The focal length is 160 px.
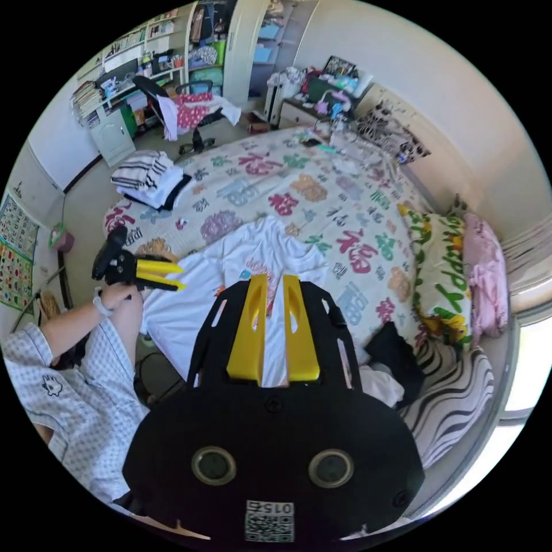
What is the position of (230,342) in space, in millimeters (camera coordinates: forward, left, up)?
(70, 21, -29)

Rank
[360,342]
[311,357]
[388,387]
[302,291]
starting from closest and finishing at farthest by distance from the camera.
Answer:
[311,357]
[302,291]
[388,387]
[360,342]

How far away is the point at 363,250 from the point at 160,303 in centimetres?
83.2

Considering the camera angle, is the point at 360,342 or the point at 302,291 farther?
the point at 360,342

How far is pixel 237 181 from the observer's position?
2.089 feet

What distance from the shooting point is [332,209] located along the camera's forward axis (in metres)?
0.69

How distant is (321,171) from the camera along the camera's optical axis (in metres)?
0.76

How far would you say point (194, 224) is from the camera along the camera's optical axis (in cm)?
55.1

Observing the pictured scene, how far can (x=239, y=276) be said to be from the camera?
0.53 m

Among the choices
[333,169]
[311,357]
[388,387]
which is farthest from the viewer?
[333,169]

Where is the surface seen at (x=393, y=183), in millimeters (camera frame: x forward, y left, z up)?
(897, -871, 729)

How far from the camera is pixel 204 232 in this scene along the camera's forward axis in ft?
1.80

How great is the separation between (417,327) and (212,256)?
103.6cm

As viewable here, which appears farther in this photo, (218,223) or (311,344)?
(218,223)

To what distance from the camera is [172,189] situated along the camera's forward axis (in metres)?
0.49

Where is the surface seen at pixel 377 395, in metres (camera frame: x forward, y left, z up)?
(0.385, -0.327, -0.373)

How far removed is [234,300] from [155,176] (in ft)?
2.04

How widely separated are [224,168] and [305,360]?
2.838 feet

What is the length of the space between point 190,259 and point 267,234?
0.954ft

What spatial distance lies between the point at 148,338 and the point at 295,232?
69.6 cm

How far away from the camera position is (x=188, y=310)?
1.561ft

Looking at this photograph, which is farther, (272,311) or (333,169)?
(333,169)

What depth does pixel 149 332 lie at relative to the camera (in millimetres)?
447
